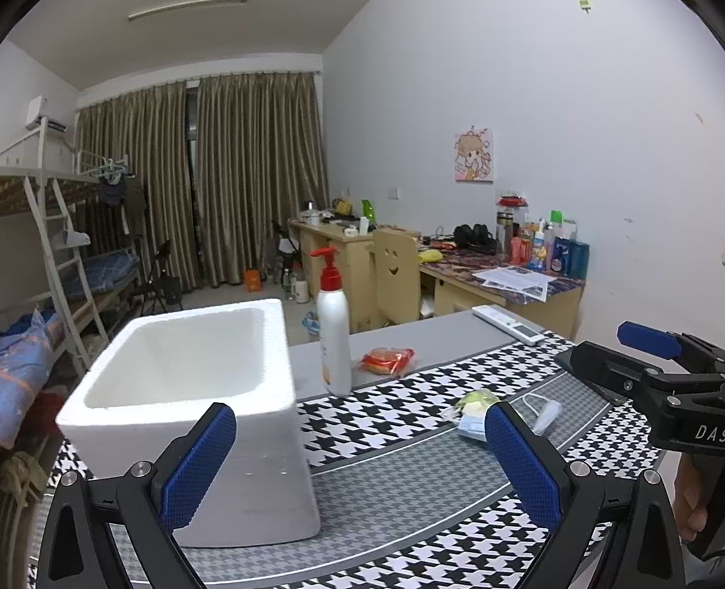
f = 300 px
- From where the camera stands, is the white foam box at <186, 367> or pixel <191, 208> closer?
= white foam box at <186, 367>
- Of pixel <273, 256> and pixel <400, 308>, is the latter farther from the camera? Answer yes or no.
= no
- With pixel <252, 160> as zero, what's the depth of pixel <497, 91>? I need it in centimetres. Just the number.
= -206
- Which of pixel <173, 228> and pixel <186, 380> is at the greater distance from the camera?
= pixel <173, 228>
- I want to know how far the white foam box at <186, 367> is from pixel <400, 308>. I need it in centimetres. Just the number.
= 111
